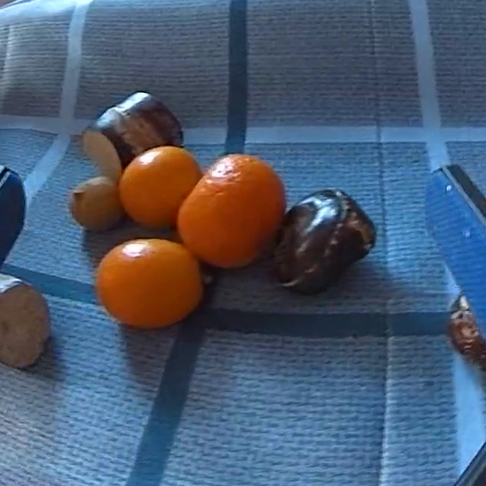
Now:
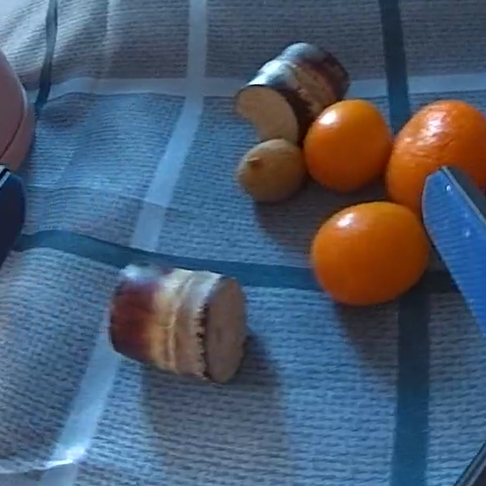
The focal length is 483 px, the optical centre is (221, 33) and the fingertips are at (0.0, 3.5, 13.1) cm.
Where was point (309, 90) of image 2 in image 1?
[133, 135]
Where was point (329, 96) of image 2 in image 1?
[154, 142]
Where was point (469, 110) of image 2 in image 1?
[255, 165]
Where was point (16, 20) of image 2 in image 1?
out of view
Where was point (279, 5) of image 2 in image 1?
[139, 56]
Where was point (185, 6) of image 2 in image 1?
[64, 54]
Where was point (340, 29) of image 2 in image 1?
[190, 80]
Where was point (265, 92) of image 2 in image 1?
[98, 135]
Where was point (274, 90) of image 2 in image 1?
[103, 134]
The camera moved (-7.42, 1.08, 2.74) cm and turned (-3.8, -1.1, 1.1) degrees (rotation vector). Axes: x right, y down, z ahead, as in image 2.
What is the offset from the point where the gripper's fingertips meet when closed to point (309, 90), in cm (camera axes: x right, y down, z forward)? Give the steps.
In image 1: (133, 135)
Lens distortion: small
Corrected for the turn = (133, 135) rotated by (3.8, 1.1, -1.1) degrees = (145, 103)
Parallax in x = 145 - 309 = -164 px
Pixels from centre = 145 - 221 = -76 px
Depth = (focal length * move right - pixels from centre * move ahead) / parallax = (483 * (-7.42) - (-76) * 2.74) / (-164) = (-3583.86 - (-208.24)) / (-164) = -3375.62 / (-164) = 20.6 cm
Right of the camera = (x - centre x) * depth / focal length = (309 - 221) * 20.6 / 483 = 3.8 cm
Down from the camera = (y - centre y) * depth / focal length = (90 - 33) * 20.6 / 483 = 2.4 cm
Offset = (right, down, depth) - fingertips = (3.8, 2.4, 20.6) - (0.0, 3.5, 13.1) = (3.8, -1.1, 7.5) cm
Is that point where the fingertips would close? no
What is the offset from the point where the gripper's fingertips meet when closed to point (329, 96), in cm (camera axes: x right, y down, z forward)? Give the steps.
In image 1: (154, 142)
Lens distortion: small
Corrected for the turn = (154, 142) rotated by (3.8, 1.1, -1.1) degrees = (166, 110)
Parallax in x = 166 - 329 = -163 px
Pixels from centre = 166 - 221 = -55 px
Depth = (focal length * move right - pixels from centre * move ahead) / parallax = (483 * (-7.42) - (-55) * 2.74) / (-163) = (-3583.86 - (-150.7)) / (-163) = -3433.16 / (-163) = 21.1 cm
Right of the camera = (x - centre x) * depth / focal length = (329 - 221) * 21.1 / 483 = 4.7 cm
Down from the camera = (y - centre y) * depth / focal length = (96 - 33) * 21.1 / 483 = 2.8 cm
Offset = (right, down, depth) - fingertips = (4.7, 2.8, 21.1) - (0.0, 3.5, 13.1) = (4.7, -0.7, 8.0) cm
Is that point where the fingertips would close? no
